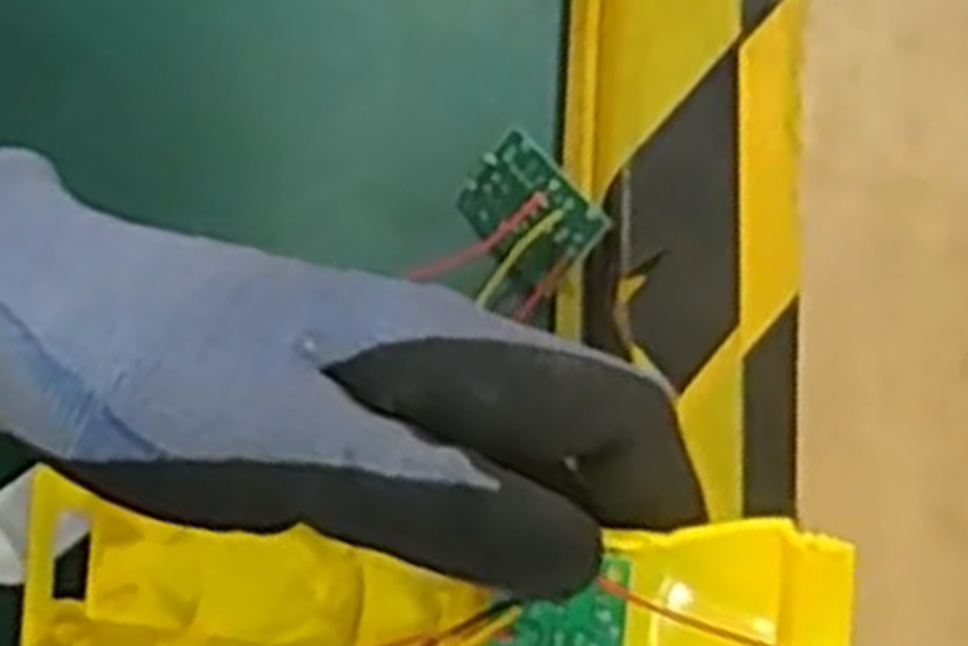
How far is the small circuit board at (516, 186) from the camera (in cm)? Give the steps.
Edges: (480, 159), (576, 260)
True size ≈ 3.4 cm
Size in pixels = √((576 - 480)² + (260 - 159)²) = 139 px
Focal length ≈ 1630 px
Distance = focal length × true size / size in pixels = 1630 × 3.4 / 139 = 39.9 cm
